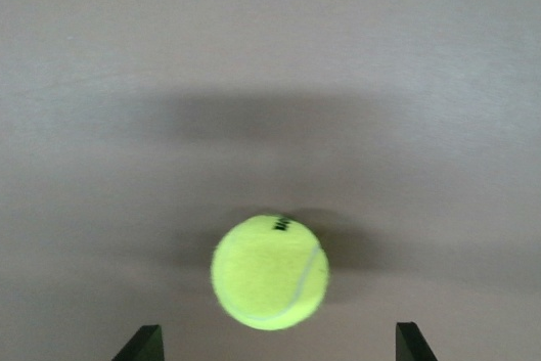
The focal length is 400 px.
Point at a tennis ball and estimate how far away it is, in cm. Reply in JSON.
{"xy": [270, 264], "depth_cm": 21.7}
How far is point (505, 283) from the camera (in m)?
0.256
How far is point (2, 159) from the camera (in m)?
0.288
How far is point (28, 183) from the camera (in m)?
0.289
